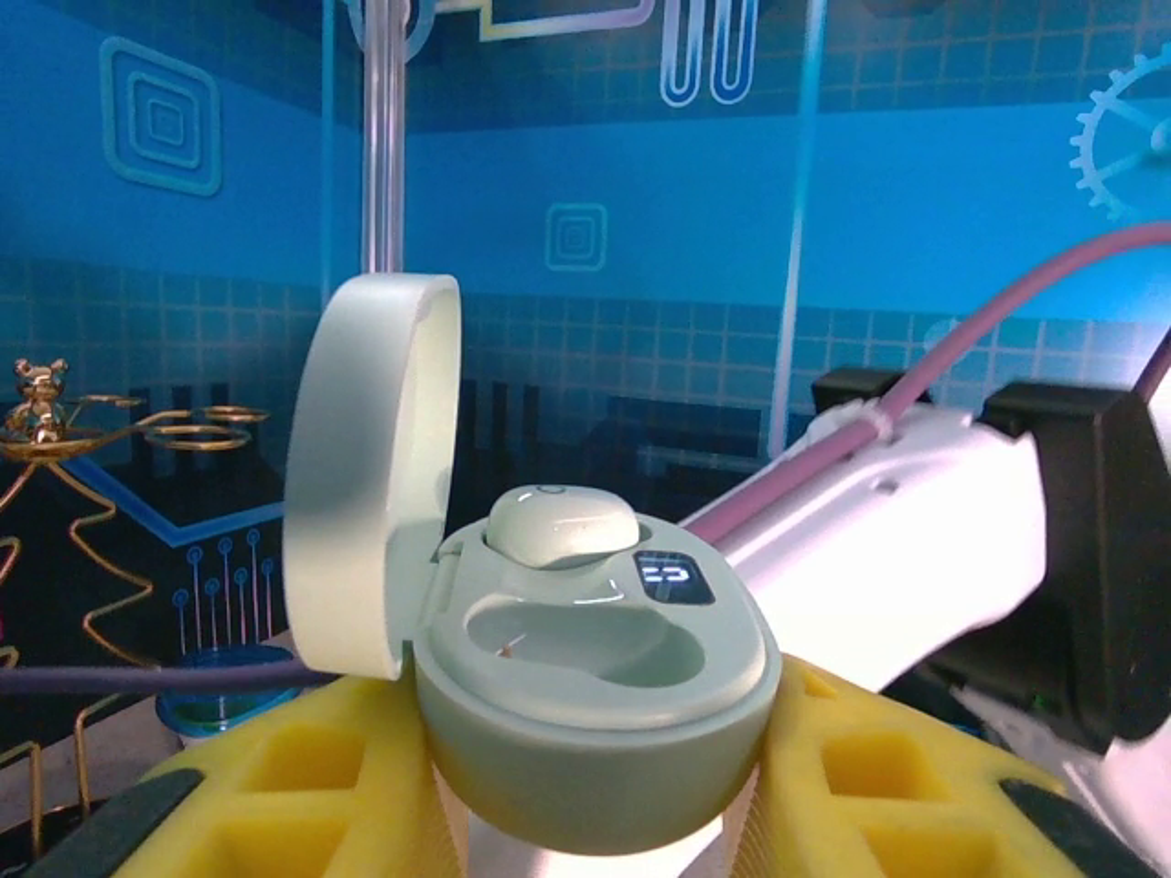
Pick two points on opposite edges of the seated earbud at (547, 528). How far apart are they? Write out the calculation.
Actual size ≈ 2.0 cm
Edges: (487, 528), (639, 528)
Apparent size = 639 - 487 = 152 px
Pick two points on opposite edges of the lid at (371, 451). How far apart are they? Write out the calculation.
Actual size ≈ 3.7 cm
Edges: (342, 674), (395, 273)
Apparent size = √((395 - 342)² + (674 - 273)²) = 404 px
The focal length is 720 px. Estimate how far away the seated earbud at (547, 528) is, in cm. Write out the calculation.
Distance from the camera = focal length · actual size / apparent size = 720 · 2.0 / 152 = 9.5 cm
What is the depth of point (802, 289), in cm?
73.4
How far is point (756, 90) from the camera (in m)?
0.722
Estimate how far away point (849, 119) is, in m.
0.695
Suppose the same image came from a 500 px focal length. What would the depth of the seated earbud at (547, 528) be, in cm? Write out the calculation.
Distance from the camera = focal length · actual size / apparent size = 500 · 2.0 / 152 = 6.6 cm
